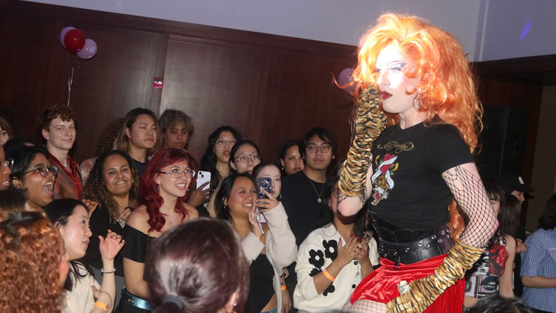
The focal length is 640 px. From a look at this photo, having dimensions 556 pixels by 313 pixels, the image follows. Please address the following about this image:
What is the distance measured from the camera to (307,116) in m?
7.46

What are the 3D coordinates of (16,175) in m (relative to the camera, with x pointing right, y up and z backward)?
(-1.49, -0.11, -3.55)

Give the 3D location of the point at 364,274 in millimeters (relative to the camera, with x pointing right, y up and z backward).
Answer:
(471, -644, -3502)

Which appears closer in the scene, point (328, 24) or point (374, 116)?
point (374, 116)

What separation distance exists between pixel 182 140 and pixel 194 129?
165 cm

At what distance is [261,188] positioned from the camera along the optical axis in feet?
12.2

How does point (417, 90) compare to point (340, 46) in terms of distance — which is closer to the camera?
point (417, 90)

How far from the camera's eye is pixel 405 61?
2249 mm

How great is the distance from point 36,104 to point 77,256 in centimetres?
449

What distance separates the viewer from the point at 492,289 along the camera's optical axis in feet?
12.9

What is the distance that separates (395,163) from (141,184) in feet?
5.54

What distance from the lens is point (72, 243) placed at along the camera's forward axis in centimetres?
285

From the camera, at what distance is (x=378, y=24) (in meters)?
2.39

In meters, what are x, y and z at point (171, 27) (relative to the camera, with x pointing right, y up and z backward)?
(-1.17, 1.41, -6.93)

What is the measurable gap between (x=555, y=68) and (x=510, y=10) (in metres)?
1.05

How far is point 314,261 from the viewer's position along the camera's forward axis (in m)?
3.48

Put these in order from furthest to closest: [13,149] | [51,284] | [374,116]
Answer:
[13,149] > [374,116] > [51,284]

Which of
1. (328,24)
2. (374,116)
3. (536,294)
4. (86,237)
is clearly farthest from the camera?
(328,24)

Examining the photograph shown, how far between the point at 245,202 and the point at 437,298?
1688 mm

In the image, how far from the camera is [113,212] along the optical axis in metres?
3.87

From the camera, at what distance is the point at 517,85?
8029 millimetres

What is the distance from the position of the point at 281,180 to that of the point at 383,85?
7.75 ft

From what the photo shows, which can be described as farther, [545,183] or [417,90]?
[545,183]
